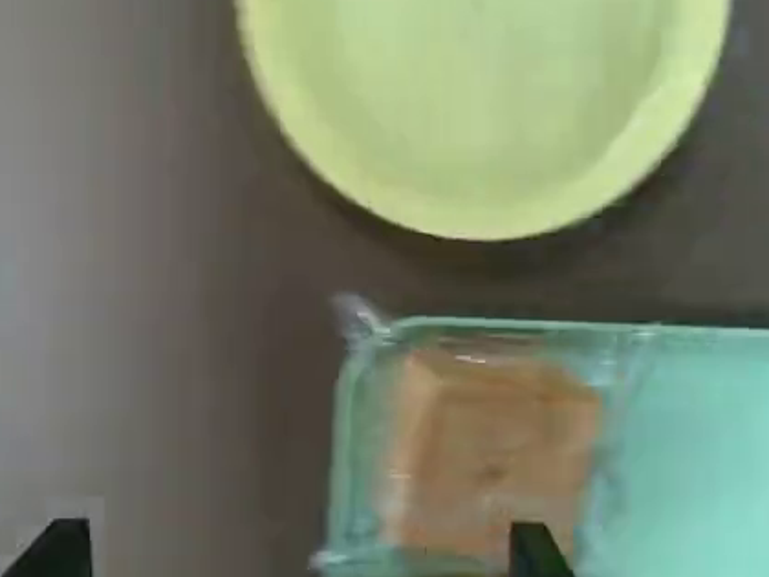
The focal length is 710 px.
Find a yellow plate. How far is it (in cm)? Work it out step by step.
Location: (482, 33)
Endpoints: (246, 45), (720, 45)
Size in pixels = 720 − 246 = 474 px
Actual size ≈ 18.2 cm
Depth = focal length × actual size / size in pixels = 710 × 18.2 / 474 = 27.3 cm
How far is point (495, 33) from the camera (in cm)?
27.8
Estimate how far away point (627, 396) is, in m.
0.312
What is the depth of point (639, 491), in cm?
32.0
